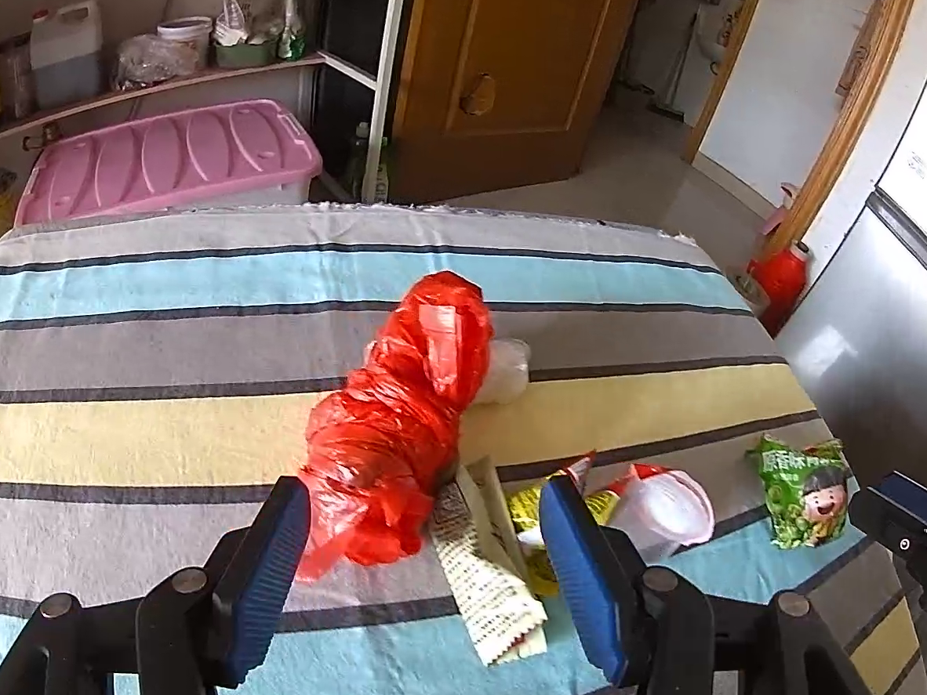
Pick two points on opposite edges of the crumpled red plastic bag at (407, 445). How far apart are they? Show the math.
Physical size ≈ 5.2 cm
Opposite edges: (326, 394), (452, 474)
Size in the image = √((452 − 326)² + (474 − 394)²) = 149 px
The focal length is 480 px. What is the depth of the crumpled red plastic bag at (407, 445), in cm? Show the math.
Depth = focal length × physical size / size in the image = 480 × 5.2 / 149 = 16.8 cm
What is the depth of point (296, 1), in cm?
83.0
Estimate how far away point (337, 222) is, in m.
0.298
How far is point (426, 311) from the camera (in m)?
0.162
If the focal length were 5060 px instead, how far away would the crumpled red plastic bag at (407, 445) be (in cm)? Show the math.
Depth = focal length × physical size / size in the image = 5060 × 5.2 / 149 = 176.6 cm
